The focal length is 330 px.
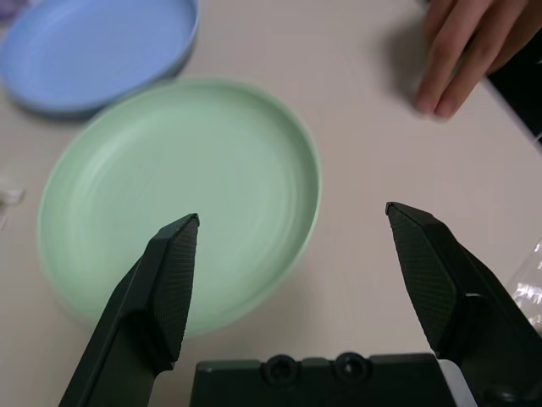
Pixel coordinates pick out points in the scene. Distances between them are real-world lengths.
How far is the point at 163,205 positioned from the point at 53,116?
5.81 inches

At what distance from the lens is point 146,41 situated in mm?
316

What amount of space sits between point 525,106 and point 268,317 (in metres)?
0.256

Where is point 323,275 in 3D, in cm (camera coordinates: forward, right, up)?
(21.2, 3.5, -4.7)

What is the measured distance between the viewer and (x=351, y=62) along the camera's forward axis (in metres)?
0.295

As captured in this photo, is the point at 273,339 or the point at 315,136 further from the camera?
the point at 315,136

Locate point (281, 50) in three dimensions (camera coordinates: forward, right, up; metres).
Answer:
(0.308, 0.013, 0.142)

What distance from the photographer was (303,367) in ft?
0.205

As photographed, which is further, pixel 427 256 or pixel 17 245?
pixel 17 245

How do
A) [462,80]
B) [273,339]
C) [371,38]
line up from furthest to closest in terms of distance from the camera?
[371,38] → [462,80] → [273,339]

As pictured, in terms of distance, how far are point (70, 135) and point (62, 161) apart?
0.147 ft

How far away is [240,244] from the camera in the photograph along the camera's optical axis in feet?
0.742

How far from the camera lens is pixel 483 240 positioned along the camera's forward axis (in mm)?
213

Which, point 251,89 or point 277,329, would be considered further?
point 251,89

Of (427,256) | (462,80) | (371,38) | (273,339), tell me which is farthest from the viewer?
(371,38)

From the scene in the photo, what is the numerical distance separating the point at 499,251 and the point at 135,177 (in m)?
0.260

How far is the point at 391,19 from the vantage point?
0.317 meters

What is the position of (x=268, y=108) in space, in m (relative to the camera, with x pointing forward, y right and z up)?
(0.268, 0.000, 0.076)

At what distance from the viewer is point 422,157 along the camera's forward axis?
24.5 cm

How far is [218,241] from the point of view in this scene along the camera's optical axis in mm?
229

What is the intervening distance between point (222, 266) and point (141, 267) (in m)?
0.132

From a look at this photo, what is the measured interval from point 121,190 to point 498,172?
27.8cm

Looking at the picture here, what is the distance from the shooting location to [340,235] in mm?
223
